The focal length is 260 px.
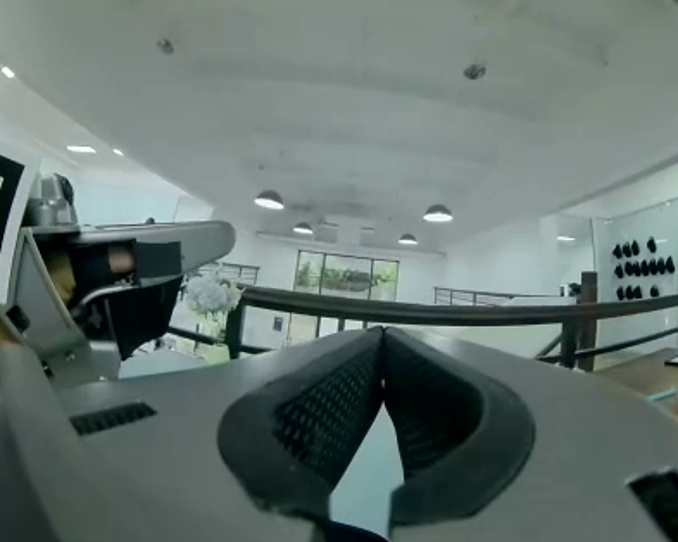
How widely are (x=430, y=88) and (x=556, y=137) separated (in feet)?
6.04

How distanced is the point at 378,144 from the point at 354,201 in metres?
2.45

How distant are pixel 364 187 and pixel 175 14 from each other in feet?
15.58

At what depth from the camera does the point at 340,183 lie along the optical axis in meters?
5.69

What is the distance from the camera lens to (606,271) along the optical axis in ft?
9.81

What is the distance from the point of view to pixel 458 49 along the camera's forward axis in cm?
187.3

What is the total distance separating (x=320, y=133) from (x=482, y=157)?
2973 millimetres

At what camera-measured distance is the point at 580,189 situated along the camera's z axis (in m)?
2.13

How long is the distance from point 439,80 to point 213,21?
2.79 metres

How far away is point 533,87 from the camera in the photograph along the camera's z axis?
2048 mm

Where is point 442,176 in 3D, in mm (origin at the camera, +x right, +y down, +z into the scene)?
(2098, -1869, 4752)

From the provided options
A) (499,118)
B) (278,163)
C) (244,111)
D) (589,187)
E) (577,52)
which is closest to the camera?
(577,52)

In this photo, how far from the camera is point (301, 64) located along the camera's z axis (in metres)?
2.58

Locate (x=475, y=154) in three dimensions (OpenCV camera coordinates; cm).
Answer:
(239.3, -198.6, 383.5)

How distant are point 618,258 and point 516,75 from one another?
3.45 metres

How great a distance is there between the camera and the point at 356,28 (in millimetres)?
1908

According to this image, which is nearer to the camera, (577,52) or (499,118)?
(577,52)

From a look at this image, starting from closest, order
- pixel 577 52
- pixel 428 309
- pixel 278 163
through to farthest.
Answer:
1. pixel 428 309
2. pixel 577 52
3. pixel 278 163

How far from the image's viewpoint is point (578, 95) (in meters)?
1.78

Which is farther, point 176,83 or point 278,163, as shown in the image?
point 278,163

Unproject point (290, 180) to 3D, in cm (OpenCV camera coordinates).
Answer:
(-114.6, -200.8, 569.8)

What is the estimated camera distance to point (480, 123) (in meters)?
2.99

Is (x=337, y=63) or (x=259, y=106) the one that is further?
(x=259, y=106)
